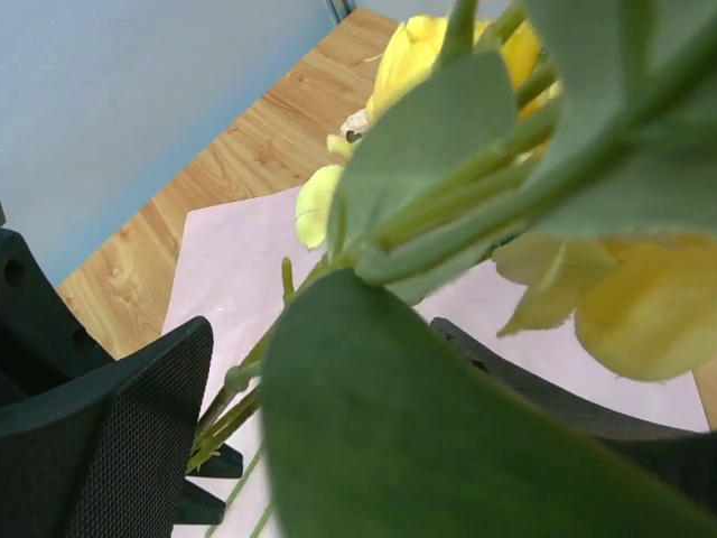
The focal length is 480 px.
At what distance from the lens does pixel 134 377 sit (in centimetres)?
9.3

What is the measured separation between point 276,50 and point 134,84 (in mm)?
215

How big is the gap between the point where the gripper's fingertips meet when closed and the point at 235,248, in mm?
480

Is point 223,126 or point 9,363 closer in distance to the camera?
point 9,363

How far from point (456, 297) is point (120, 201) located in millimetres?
516

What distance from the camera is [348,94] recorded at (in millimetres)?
657

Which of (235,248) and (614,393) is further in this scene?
(235,248)

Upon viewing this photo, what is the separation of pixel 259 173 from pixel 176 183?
0.144 meters

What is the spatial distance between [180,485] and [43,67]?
0.619m

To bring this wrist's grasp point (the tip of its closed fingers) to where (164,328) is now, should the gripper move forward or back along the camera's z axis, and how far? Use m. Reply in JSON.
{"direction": "forward", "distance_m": 0.436}

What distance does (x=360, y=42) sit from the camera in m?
0.700

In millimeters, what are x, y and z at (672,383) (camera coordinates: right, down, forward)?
(246, 90, 385)

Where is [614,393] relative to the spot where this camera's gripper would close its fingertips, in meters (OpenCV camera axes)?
(0.218, 0.082, 0.246)

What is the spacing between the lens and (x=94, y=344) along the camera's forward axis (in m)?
0.158

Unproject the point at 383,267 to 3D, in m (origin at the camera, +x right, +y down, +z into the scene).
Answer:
(0.004, 0.000, 0.081)

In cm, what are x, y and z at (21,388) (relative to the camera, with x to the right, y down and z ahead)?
(-10.0, 3.5, 13.8)

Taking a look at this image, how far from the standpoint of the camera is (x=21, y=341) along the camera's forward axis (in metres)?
0.129

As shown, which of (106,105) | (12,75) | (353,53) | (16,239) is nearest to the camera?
(16,239)

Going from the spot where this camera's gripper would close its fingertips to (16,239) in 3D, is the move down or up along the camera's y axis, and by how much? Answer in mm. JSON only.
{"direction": "up", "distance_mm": 27}

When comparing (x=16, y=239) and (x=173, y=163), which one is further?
(x=173, y=163)

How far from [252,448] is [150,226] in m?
0.368

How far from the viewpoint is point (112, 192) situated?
0.683 m

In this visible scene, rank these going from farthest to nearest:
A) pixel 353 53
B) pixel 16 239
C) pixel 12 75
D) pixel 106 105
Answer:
pixel 353 53 → pixel 106 105 → pixel 12 75 → pixel 16 239

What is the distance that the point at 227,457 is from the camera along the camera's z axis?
18.4cm

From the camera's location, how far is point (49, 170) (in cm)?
61.8

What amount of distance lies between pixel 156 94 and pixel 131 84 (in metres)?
0.035

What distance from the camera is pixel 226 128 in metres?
0.715
